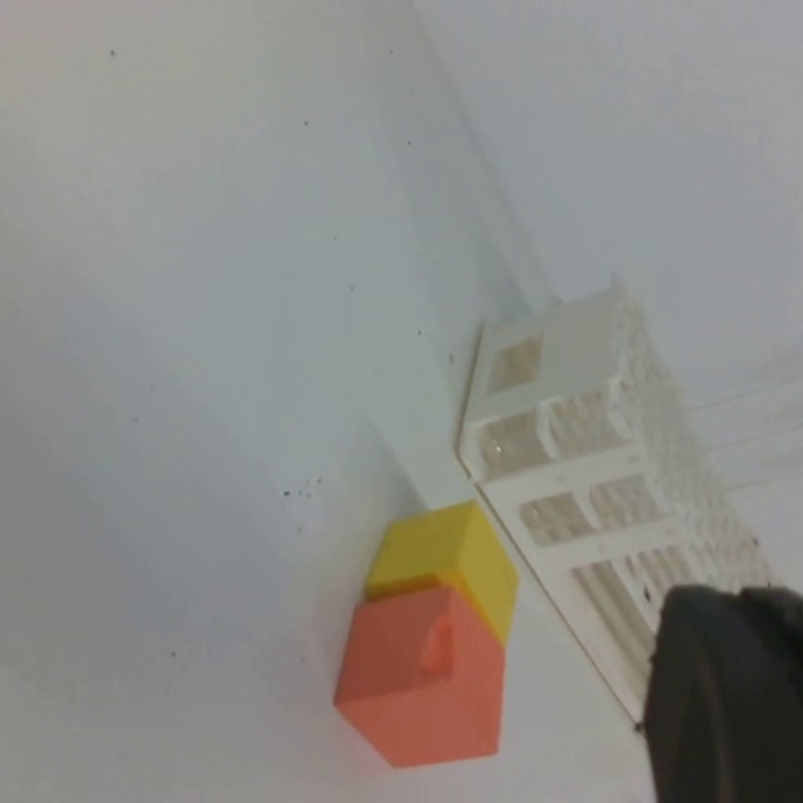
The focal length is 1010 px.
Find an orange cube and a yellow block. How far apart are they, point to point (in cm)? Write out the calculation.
Orange cube: pixel (419, 693), depth ≈ 27.3 cm
Yellow block: pixel (442, 547), depth ≈ 31.7 cm
Offset in the image plane ≈ 3.4 cm
Depth offset = 31.7 - 27.3 = 4.4 cm
Straight-line distance = √(offset in the image plane² + depth offset²) = √(3.4² + 4.4²) = 5.6 cm
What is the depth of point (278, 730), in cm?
25.7
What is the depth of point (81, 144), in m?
0.285
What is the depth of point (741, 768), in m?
0.080
